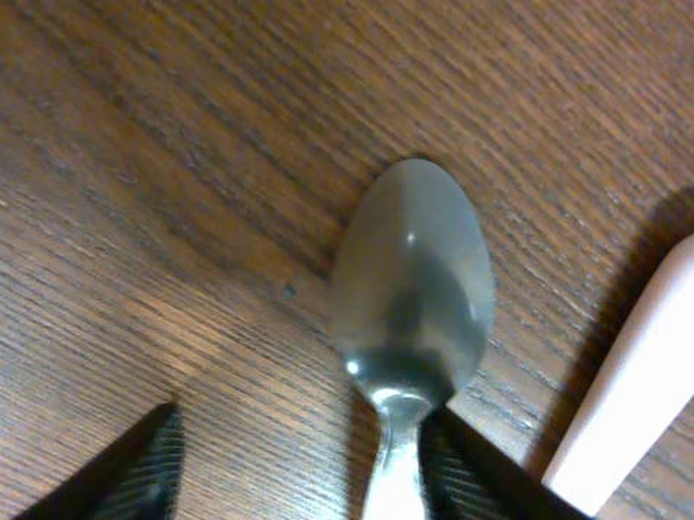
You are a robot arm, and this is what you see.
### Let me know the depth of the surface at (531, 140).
approximately 9.1 centimeters

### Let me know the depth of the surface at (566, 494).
approximately 11.0 centimeters

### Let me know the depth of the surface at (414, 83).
approximately 8.5 centimeters

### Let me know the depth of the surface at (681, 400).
approximately 10.7 centimeters

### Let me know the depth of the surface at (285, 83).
approximately 8.2 centimeters

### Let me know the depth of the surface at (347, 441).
approximately 10.1 centimeters

